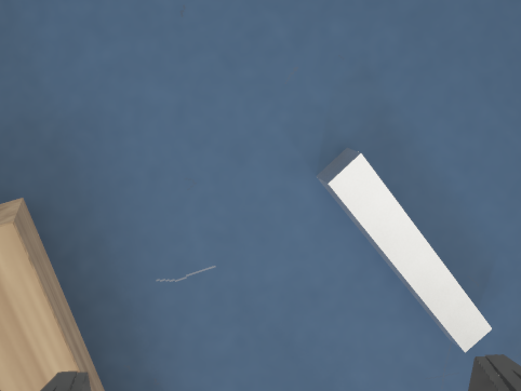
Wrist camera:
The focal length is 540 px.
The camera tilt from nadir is 23°.
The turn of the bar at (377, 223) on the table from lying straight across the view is 50°.
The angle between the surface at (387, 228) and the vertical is 90°.
